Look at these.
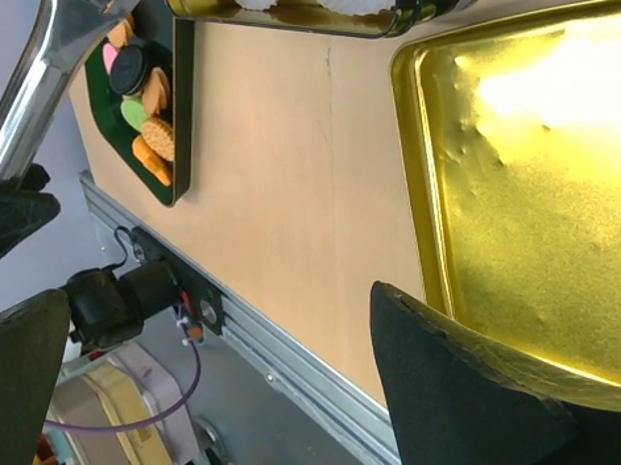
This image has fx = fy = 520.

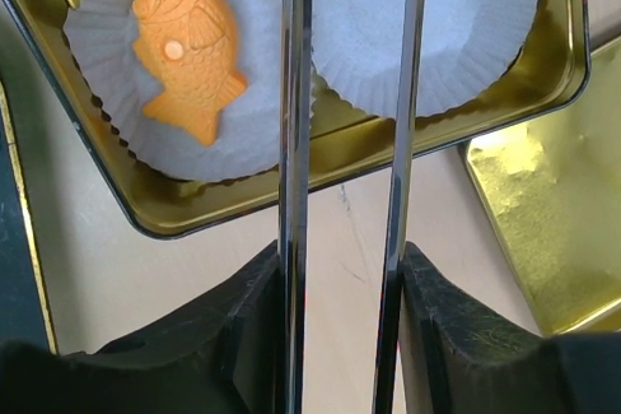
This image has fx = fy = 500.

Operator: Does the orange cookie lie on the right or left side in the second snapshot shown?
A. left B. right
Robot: A. left
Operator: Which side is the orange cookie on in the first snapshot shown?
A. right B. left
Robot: B. left
